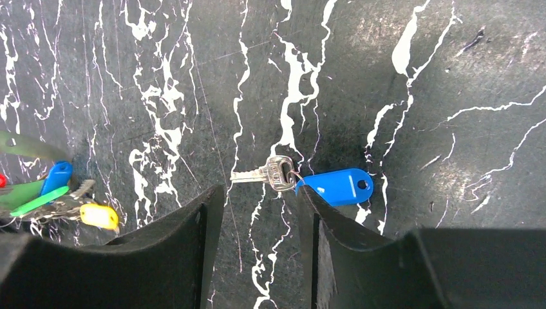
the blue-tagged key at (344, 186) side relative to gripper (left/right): right
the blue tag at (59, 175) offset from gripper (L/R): left 21.3 centimeters
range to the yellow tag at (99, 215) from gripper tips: 23.2 centimeters
